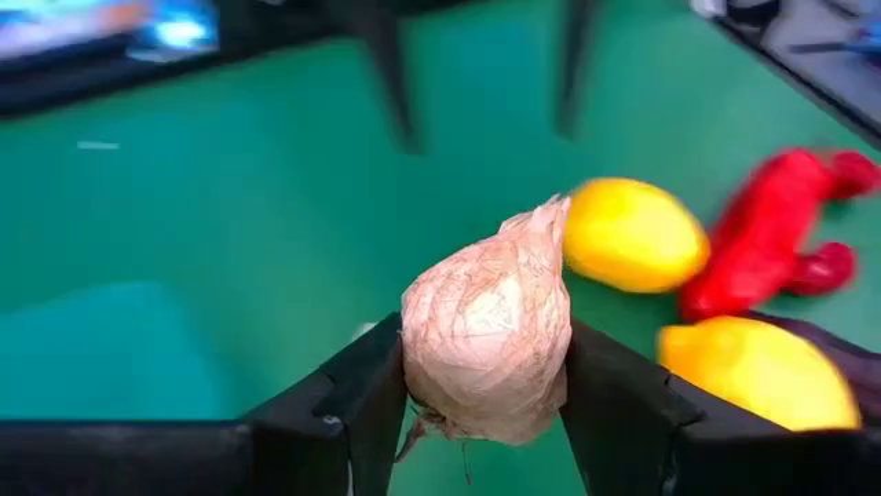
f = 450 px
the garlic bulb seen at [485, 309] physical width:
34 millimeters
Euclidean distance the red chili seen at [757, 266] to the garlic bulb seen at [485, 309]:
174 millimeters
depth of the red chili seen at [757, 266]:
199 millimeters
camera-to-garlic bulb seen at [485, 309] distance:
87 millimeters
